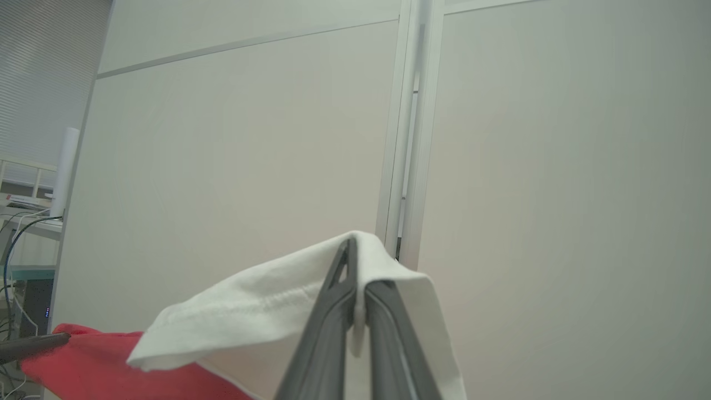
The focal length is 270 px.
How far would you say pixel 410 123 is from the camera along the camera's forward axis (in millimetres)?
475

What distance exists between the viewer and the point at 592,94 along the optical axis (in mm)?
388

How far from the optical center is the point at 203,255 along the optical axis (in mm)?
554

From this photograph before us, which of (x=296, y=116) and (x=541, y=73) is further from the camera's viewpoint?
(x=296, y=116)

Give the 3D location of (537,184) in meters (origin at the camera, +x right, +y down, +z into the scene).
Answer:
(0.267, -0.021, 0.398)

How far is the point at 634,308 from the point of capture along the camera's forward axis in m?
0.34

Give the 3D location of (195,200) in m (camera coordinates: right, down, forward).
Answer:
(-0.338, 0.004, 0.581)

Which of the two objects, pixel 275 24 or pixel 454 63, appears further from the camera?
pixel 275 24

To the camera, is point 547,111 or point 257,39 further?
point 257,39

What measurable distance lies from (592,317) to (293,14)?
736 mm

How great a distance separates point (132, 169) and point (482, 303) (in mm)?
795

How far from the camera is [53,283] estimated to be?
0.68 metres

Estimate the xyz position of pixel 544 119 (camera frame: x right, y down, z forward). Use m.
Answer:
(0.283, -0.118, 0.404)

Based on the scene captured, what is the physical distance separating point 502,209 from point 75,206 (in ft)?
3.24

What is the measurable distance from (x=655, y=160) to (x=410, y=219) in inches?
13.54

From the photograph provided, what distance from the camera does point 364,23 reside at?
515 millimetres

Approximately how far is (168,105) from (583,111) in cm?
81.5

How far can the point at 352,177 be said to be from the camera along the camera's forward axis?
0.49 metres

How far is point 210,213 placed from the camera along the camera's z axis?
0.56m

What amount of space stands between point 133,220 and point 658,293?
3.125 feet

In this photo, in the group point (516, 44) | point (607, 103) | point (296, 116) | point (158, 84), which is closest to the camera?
point (607, 103)

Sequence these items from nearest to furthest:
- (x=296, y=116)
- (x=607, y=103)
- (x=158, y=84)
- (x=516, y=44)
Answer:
1. (x=607, y=103)
2. (x=516, y=44)
3. (x=296, y=116)
4. (x=158, y=84)

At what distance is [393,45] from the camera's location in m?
0.49
